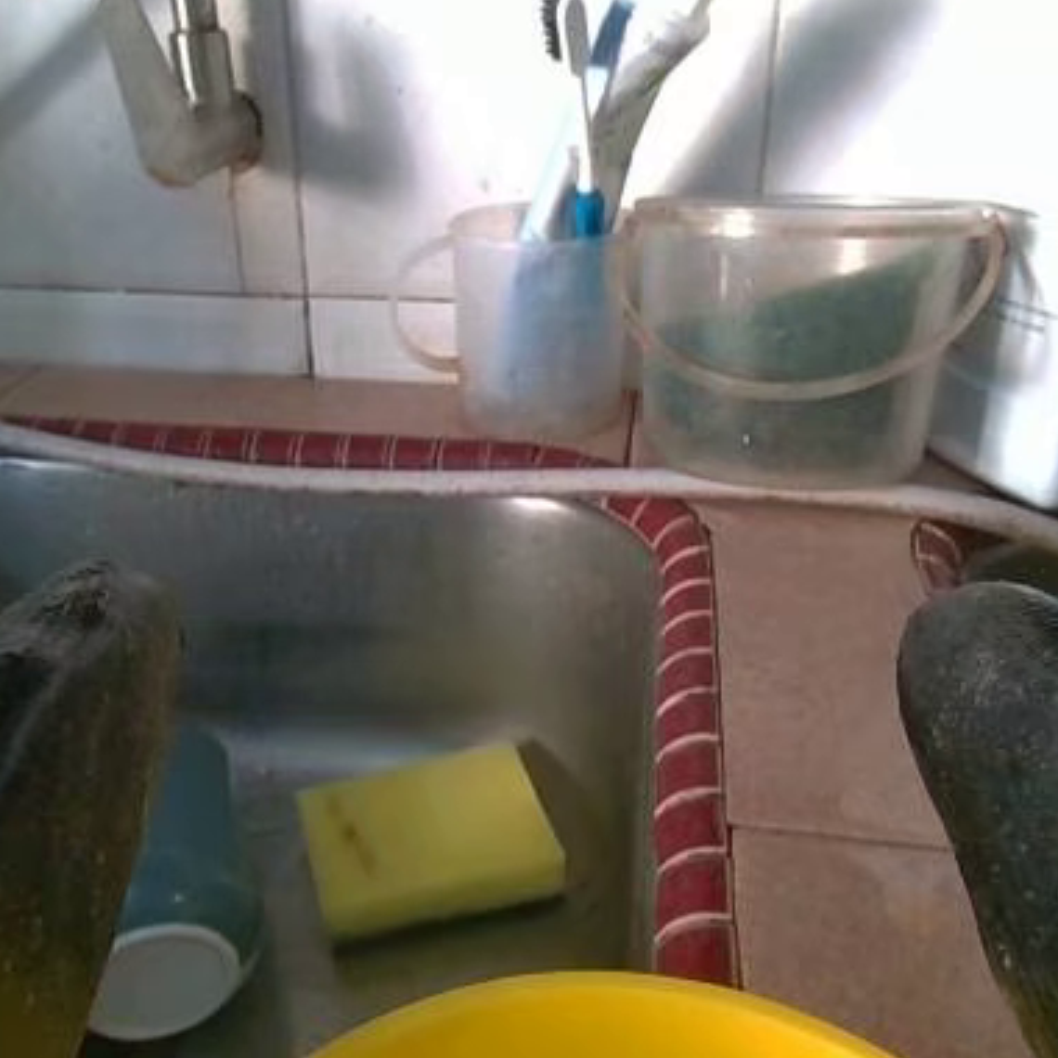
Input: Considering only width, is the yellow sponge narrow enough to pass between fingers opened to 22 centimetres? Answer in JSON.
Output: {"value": true}
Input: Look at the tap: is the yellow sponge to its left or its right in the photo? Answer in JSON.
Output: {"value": "right"}
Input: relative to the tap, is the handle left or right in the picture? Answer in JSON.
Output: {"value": "right"}
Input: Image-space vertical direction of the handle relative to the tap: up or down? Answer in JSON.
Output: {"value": "down"}
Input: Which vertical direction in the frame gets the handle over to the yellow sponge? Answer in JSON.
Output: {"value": "down"}
